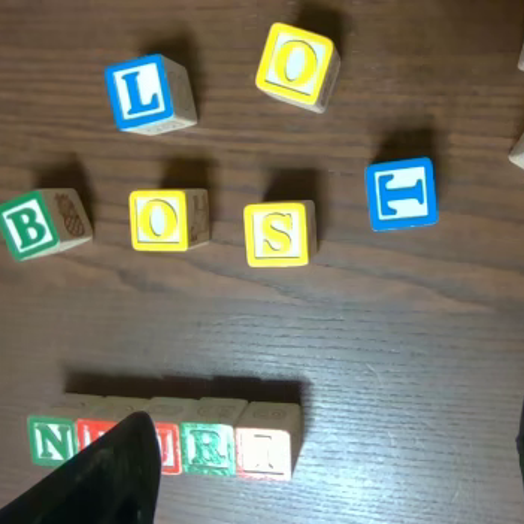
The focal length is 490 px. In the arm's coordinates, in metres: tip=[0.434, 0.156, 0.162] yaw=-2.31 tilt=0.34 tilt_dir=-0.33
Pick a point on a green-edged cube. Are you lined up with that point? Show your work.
Green-edged cube: at (206, 430)
Spot straight below the gripper: (369, 295)
Error right in the image ≈ -0.083 m
Error up in the image ≈ -0.070 m
Image right, in the arm's axes = (cos(yaw), sin(yaw)) = (cos(-2.31), sin(-2.31)) = (-0.674, -0.739)
Image up, in the arm's axes = (-sin(yaw), cos(yaw)) = (0.739, -0.674)
Move = error right * image right + error up * image up = -0.083 * (-0.674, -0.739) + (-0.070) * (0.739, -0.674) = (0.004, 0.109) m
Goal = tip + move = (0.434, 0.156) + (0.004, 0.109) = (0.438, 0.265) m
Distance to move = sqrt(0.004^2 + 0.109^2) = 0.109 m
Lined up (within 0.02 m)? 0.109 >= 0.02, so no
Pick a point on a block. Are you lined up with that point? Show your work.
Block: at (296, 76)
Spot straight below the gripper: (369, 295)
Error right in the image ≈ -0.033 m
Error up in the image ≈ 0.106 m
Image right, in the arm's axes = (cos(yaw), sin(yaw)) = (cos(-2.31), sin(-2.31)) = (-0.674, -0.739)
Image up, in the arm's axes = (-sin(yaw), cos(yaw)) = (0.739, -0.674)
Move = error right * image right + error up * image up = -0.033 * (-0.674, -0.739) + 0.106 * (0.739, -0.674) = (0.101, -0.047) m
Goal = tip + move = (0.434, 0.156) + (0.101, -0.047) = (0.535, 0.109) m
Distance to move = sqrt(0.101^2 + (-0.047)^2) = 0.111 m
Lined up (within 0.02 m)? 0.111 >= 0.02, so no
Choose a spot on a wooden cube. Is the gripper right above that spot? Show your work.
Wooden cube: at (270, 423)
Spot straight below the gripper: (369, 295)
Error right in the image ≈ -0.050 m
Error up in the image ≈ -0.066 m
Image right, in the arm's axes = (cos(yaw), sin(yaw)) = (cos(-2.31), sin(-2.31)) = (-0.674, -0.739)
Image up, in the arm's axes = (-sin(yaw), cos(yaw)) = (0.739, -0.674)
Move = error right * image right + error up * image up = -0.050 * (-0.674, -0.739) + (-0.066) * (0.739, -0.674) = (-0.015, 0.081) m
Goal = tip + move = (0.434, 0.156) + (-0.015, 0.081) = (0.419, 0.237) m
Distance to move = sqrt((-0.015)^2 + 0.081^2) = 0.082 m
Lined up (within 0.02 m)? 0.082 >= 0.02, so no
